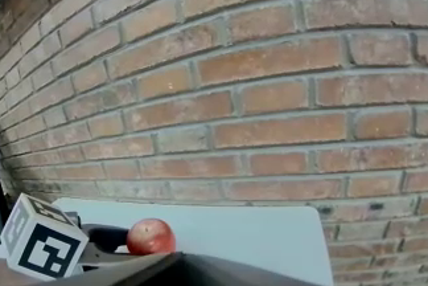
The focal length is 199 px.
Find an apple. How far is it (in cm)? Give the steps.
Position in the image: (150, 237)
Opposite edges: (127, 236), (175, 236)
Span in pixels = 175 - 127 = 48 px
Real span: about 7.4 cm
Distance from the camera = focal length * real span / span in pixels = 199 * 7.4 / 48 = 30.7 cm
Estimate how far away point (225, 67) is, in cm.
30.2
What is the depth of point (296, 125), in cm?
30.3
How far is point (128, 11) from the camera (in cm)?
30.6
